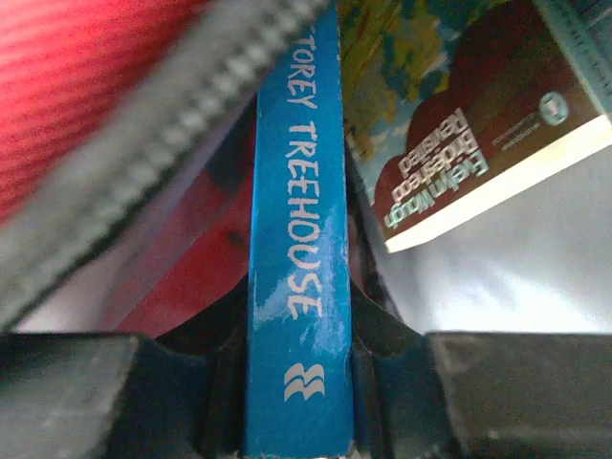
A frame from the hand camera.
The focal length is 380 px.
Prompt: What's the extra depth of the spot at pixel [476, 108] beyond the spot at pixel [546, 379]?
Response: 11 cm

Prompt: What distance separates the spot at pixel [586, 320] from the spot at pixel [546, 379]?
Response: 17 cm

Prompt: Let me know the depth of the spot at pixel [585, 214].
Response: 15 cm

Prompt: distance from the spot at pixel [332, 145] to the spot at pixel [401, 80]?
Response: 11 cm

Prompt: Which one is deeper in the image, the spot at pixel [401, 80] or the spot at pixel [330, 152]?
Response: the spot at pixel [401, 80]

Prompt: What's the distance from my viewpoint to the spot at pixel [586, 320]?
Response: 16 cm

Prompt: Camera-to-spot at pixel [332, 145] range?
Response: 9 cm

